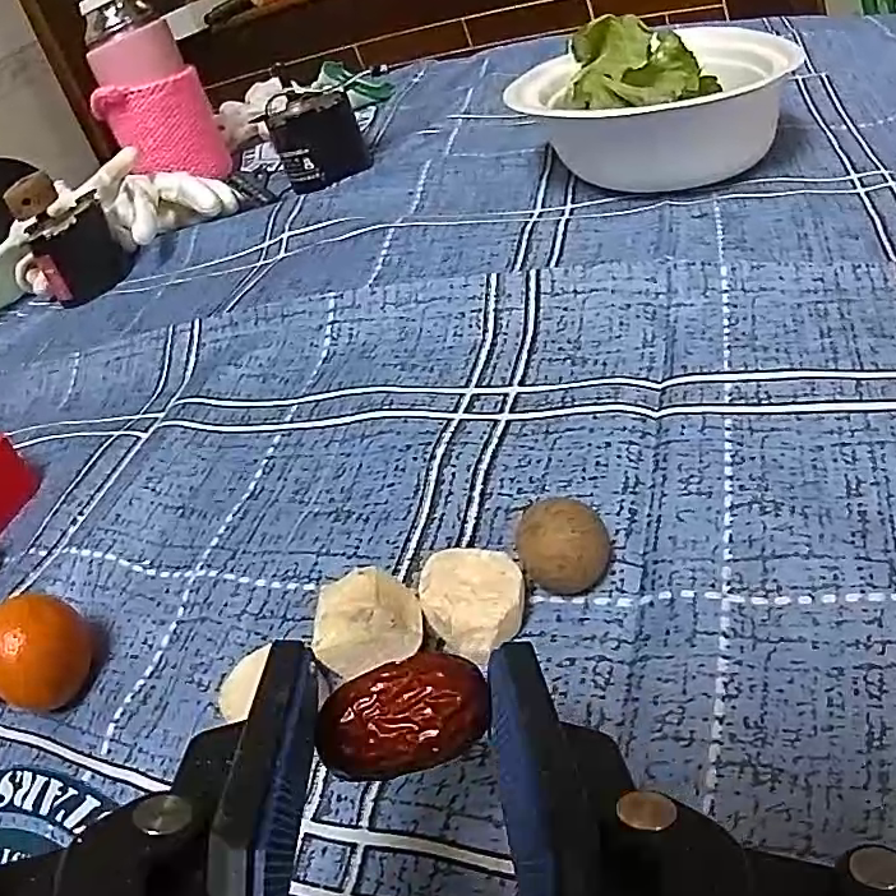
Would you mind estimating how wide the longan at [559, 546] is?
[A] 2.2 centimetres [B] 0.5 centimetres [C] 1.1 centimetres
[A]
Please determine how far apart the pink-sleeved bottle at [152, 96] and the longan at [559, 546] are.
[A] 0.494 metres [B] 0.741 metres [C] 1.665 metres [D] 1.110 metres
[A]
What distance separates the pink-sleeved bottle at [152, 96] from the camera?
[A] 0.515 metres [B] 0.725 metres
[A]
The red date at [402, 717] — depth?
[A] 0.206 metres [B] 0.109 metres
[B]
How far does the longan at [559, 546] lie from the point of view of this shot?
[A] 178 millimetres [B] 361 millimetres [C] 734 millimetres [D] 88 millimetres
[A]
